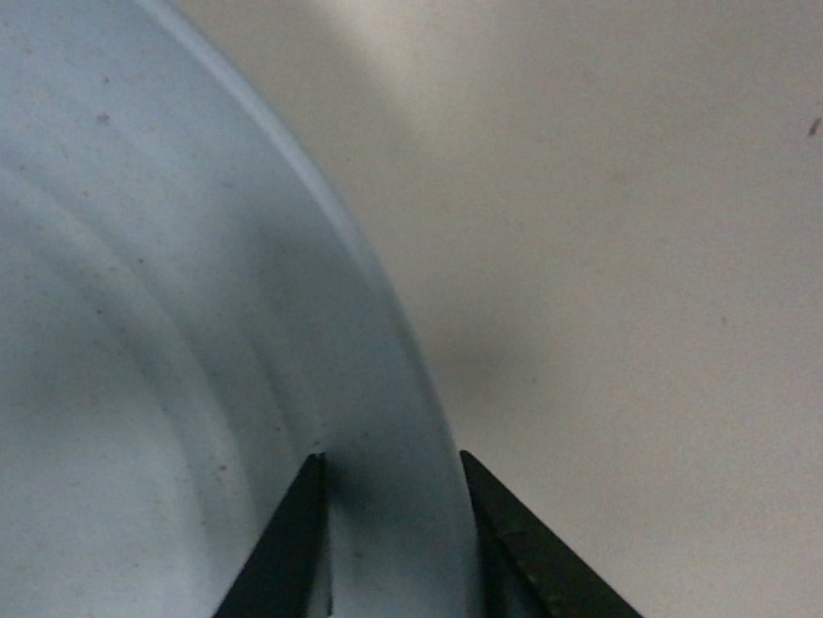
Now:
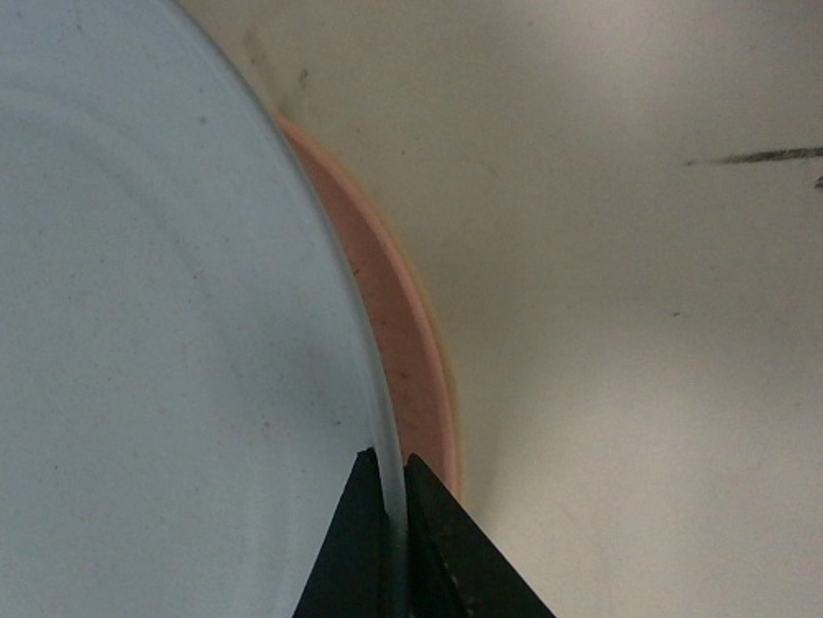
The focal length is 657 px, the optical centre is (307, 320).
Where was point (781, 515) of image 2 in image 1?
out of view
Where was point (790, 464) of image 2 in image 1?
out of view
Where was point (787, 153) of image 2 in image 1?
out of view
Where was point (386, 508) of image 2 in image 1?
on the gripper
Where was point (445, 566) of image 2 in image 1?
on the gripper
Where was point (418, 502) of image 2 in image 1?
on the gripper
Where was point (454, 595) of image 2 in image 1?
on the gripper
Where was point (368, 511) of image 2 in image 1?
on the gripper
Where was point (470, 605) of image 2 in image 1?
on the gripper
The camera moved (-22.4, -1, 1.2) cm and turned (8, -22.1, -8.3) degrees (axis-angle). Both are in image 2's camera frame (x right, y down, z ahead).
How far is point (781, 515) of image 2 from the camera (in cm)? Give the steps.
Same point in image 1: out of view, so can't triangulate
Depth ≈ 14.4 cm
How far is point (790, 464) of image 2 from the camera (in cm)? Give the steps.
Same point in image 1: out of view, so can't triangulate
Depth ≈ 14.3 cm
